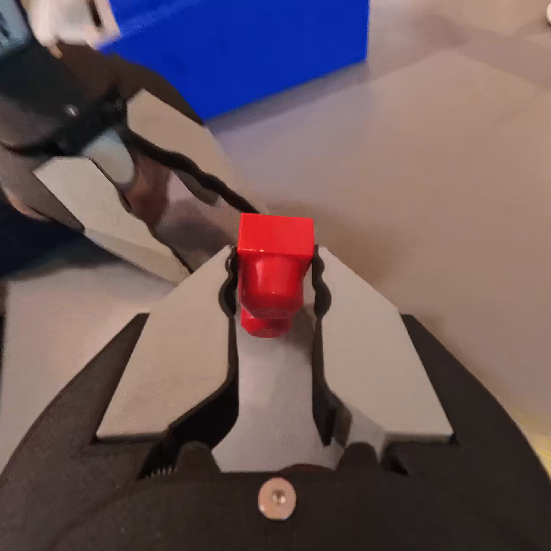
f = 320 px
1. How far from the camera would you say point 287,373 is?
about 19.2 cm
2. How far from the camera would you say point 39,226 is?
about 28.4 cm
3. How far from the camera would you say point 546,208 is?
about 19.4 cm
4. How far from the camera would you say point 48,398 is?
about 23.4 cm
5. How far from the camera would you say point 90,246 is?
about 30.9 cm
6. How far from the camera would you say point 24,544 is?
about 4.7 cm
